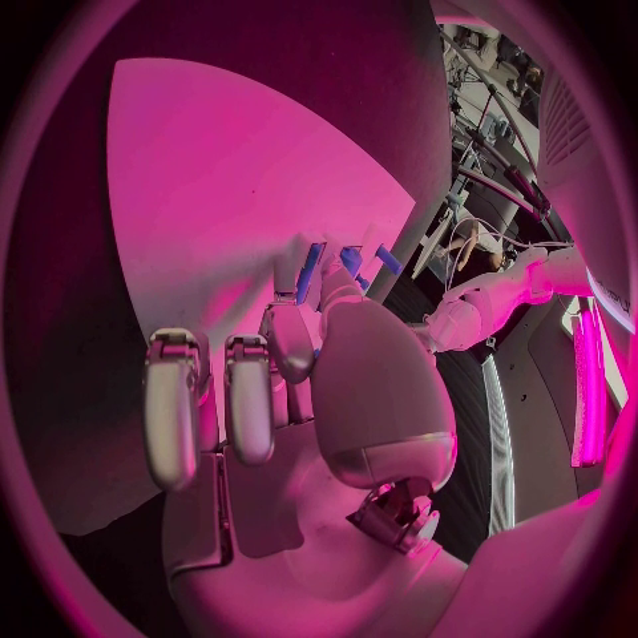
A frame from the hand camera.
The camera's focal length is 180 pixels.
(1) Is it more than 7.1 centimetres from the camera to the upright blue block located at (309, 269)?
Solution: Yes.
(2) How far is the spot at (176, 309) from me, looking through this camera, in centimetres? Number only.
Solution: 8
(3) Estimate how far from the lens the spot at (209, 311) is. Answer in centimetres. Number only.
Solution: 10
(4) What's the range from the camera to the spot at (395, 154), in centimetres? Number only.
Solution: 15
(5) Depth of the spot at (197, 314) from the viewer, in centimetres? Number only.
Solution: 10
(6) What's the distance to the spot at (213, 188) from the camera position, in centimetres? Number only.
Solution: 6
